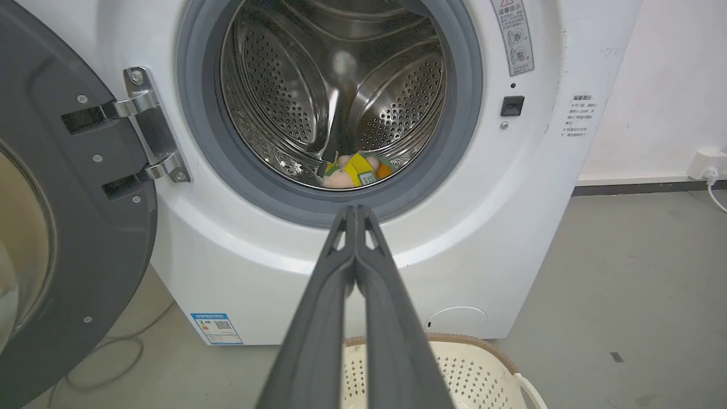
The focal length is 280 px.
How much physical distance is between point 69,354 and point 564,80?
636mm

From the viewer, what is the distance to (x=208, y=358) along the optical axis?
0.581 m

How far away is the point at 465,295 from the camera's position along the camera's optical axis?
0.467m

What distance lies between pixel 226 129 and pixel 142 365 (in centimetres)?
56.9

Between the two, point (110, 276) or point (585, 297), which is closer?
point (110, 276)

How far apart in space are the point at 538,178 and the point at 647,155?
0.928 m

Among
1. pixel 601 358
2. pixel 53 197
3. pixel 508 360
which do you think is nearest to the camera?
pixel 53 197

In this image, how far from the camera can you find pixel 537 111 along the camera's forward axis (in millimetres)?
307

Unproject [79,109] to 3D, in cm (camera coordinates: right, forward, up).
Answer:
(-26.5, 24.8, 8.4)

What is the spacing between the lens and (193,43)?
0.914ft

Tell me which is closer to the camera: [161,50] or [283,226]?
[161,50]

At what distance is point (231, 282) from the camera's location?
17.87 inches

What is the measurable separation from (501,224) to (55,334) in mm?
556

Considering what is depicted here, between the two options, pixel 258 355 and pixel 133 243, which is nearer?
pixel 133 243

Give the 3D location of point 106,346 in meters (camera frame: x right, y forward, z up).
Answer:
(-0.586, 0.611, -0.341)

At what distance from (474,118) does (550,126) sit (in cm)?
8.2

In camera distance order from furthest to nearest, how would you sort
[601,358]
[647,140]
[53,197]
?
[647,140]
[601,358]
[53,197]

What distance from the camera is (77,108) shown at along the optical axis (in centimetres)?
24.7

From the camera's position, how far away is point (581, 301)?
63.1 cm

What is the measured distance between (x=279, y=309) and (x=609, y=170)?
3.673ft

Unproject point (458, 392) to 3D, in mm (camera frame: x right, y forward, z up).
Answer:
(170, 472, -337)

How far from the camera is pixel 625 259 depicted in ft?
2.371

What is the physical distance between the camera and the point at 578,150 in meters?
0.319
